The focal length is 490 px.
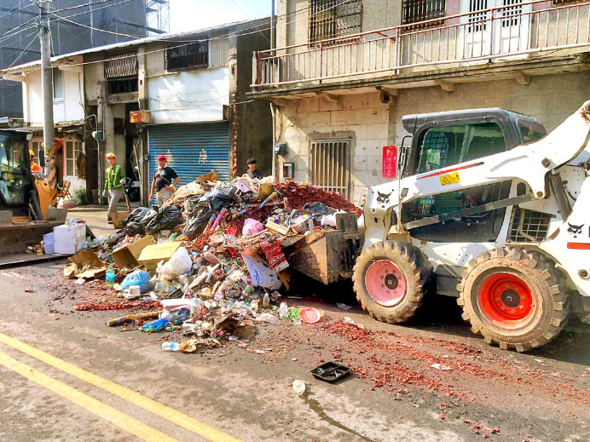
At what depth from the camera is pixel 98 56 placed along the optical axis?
49.7 ft

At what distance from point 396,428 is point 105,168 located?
19.2 m

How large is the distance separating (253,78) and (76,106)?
1017 centimetres

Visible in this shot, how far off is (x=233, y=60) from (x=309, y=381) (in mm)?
13503

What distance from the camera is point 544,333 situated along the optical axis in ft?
14.7

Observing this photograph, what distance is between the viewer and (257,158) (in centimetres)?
1681

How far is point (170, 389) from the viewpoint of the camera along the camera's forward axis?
146 inches

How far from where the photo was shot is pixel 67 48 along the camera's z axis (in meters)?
8.70

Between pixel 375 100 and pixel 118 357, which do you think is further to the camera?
pixel 375 100

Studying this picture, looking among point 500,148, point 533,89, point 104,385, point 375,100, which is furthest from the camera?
point 375,100

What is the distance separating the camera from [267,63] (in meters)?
13.9

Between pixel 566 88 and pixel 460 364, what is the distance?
788cm

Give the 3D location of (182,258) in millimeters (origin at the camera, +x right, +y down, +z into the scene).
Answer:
(-1501, 501, 6575)

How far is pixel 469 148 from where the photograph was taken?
5.27 meters

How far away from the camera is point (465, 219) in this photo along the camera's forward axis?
536cm

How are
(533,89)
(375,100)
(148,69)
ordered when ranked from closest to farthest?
(533,89), (375,100), (148,69)

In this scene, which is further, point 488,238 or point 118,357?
point 488,238

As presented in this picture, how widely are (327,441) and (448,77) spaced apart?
9.33 meters

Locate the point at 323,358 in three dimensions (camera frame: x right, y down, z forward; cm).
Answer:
(26, 124, 447)

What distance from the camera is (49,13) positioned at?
5424mm

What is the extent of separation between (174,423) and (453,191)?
364cm

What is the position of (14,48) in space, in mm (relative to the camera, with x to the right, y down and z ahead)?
(-3602, -2209, 6223)

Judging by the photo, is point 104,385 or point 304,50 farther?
point 304,50
